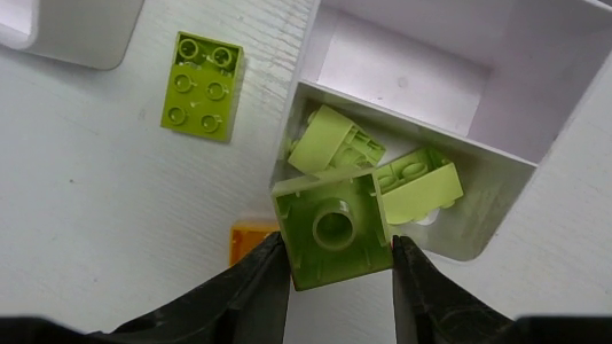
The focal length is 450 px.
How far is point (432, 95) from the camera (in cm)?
24.6
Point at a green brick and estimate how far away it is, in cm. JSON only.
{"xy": [204, 80], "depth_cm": 22.2}
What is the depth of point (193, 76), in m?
0.221
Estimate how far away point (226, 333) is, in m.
0.077
